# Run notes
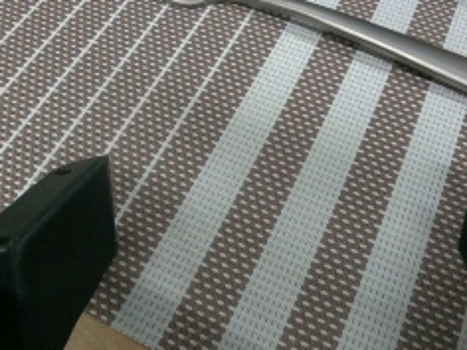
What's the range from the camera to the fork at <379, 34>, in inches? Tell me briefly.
It's about 4.8 inches away.
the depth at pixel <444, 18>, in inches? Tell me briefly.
Around 5.1 inches.
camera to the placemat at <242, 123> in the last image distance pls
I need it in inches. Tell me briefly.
Roughly 4.5 inches.
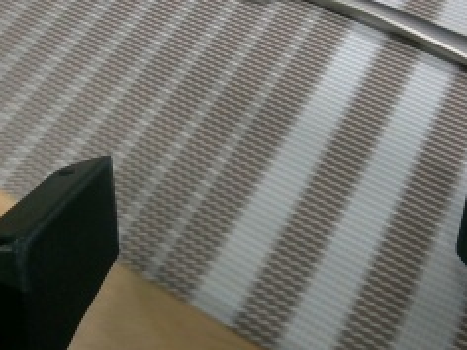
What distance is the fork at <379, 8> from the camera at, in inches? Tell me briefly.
It's about 5.1 inches away.
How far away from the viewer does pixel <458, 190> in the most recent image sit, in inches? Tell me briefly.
Estimated at 4.3 inches.
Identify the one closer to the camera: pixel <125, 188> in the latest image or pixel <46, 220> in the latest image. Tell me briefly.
Pixel <46, 220> in the latest image sits closer.
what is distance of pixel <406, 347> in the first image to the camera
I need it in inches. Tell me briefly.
Maybe 3.6 inches.
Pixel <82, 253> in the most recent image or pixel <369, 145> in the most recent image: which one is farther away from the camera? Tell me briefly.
Pixel <369, 145> in the most recent image is further.
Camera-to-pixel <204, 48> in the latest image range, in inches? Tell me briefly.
5.2 inches.
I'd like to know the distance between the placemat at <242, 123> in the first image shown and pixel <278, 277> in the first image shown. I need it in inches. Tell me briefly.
Approximately 1.6 inches.
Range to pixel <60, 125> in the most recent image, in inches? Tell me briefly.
It's roughly 4.9 inches from the lens.
